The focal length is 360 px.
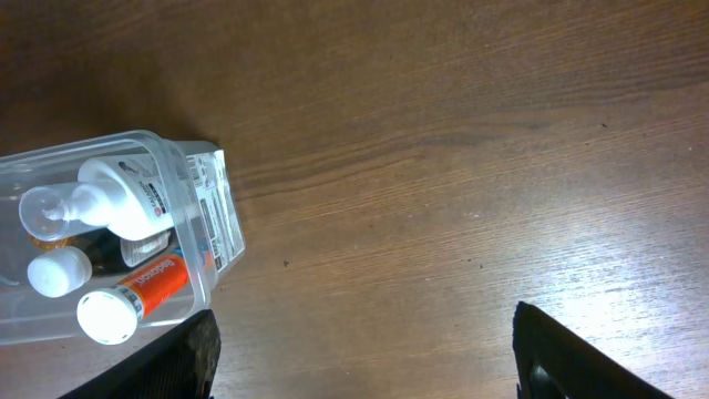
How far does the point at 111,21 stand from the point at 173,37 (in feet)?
0.195

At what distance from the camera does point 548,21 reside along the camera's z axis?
27.0 cm

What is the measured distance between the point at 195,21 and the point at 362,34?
14.4cm

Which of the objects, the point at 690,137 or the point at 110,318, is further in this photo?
the point at 690,137

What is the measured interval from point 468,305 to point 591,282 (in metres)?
0.104

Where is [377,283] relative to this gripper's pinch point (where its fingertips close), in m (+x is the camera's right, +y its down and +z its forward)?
(0.024, 0.043, 0.234)

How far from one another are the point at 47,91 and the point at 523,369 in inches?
17.07

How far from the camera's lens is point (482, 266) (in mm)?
313

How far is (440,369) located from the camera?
1.108ft

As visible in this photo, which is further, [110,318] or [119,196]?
[119,196]

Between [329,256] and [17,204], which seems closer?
[329,256]

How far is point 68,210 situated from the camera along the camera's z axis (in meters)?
0.206

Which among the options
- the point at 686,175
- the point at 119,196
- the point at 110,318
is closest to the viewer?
the point at 110,318

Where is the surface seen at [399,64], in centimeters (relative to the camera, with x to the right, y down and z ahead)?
(3.9, -10.8, 29.0)

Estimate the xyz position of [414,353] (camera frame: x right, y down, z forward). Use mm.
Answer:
(60, 146, 338)

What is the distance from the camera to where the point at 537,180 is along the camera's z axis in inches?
11.55

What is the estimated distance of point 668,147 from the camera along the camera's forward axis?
27.6 centimetres

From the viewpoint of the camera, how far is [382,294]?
0.330 meters

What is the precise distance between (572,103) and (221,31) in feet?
0.957

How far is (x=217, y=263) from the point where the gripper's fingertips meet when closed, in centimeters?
19.4

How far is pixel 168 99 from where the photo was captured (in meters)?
0.320

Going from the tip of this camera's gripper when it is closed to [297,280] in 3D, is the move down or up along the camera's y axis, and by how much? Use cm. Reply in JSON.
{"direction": "down", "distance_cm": 4.3}

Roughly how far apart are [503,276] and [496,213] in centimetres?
5.7

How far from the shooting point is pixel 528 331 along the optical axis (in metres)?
0.080

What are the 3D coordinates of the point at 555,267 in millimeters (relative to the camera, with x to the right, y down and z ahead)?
(175, 59, 306)

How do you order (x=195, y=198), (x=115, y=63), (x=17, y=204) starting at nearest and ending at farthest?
(x=195, y=198), (x=115, y=63), (x=17, y=204)

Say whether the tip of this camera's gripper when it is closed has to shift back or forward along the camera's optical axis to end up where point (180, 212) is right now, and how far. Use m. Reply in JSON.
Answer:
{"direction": "forward", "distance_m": 0.141}
